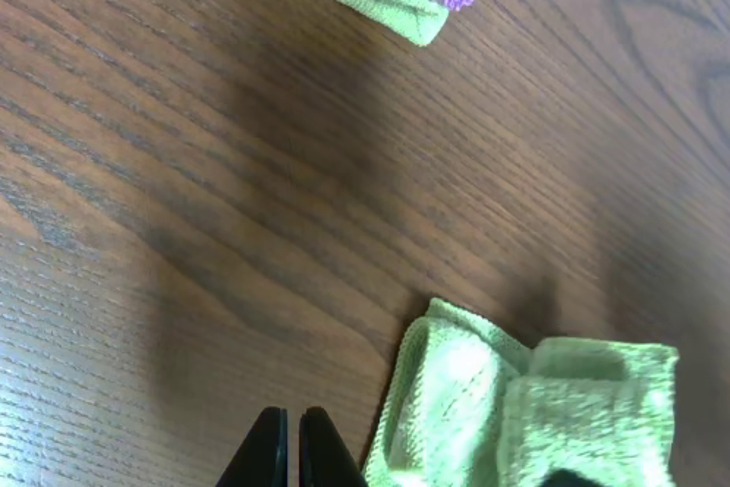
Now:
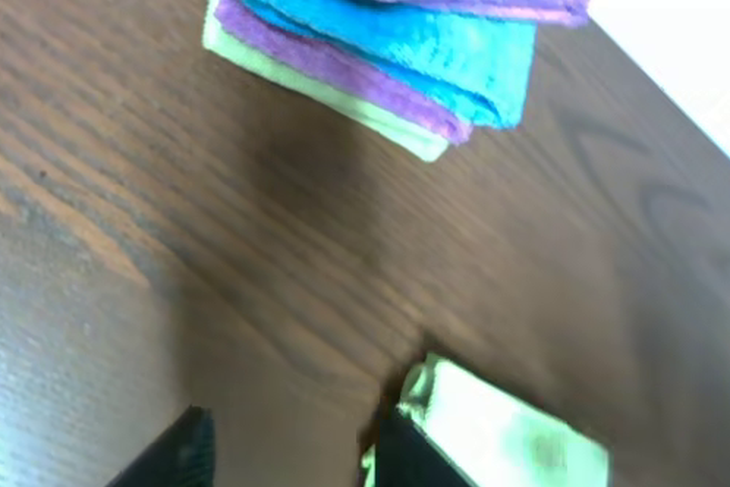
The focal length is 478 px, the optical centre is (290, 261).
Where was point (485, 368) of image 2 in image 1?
[503, 309]
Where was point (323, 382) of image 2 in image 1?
[294, 343]
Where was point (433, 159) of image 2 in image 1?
[428, 41]
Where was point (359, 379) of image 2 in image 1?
[341, 335]
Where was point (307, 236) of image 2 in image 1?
[260, 155]
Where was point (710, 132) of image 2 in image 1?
out of view
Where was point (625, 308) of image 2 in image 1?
[674, 222]
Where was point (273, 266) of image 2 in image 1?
[216, 198]
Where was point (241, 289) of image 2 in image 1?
[173, 232]
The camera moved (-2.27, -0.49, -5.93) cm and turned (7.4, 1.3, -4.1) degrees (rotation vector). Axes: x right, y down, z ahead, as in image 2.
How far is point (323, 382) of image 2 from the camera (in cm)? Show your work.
In image 1: (294, 343)
Lens distortion: small
With the camera's turn undone = (294, 343) rotated by (-7.4, -1.3, 4.1) degrees = (275, 408)
Disparity in x = 275 - 323 = -48 px
Pixels from centre = 275 - 290 = -15 px
Depth = (focal length * move right - pixels from centre * move ahead) / disparity = (478 * (-2.27) - (-15) * (-5.93)) / (-48) = (-1085.06 - 88.95) / (-48) = -1174.01 / (-48) = 24.5 cm
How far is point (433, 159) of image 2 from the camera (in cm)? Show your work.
In image 1: (428, 41)
Lens distortion: small
With the camera's turn undone = (428, 41) rotated by (-7.4, -1.3, 4.1) degrees = (423, 122)
Disparity in y = 122 - 159 = -37 px
Pixels from centre = 122 - 261 = -139 px
Depth = (focal length * move down - pixels from centre * move ahead) / disparity = (478 * (-0.49) - (-139) * (-5.93)) / (-37) = (-234.22 - 824.27) / (-37) = -1058.49 / (-37) = 28.6 cm
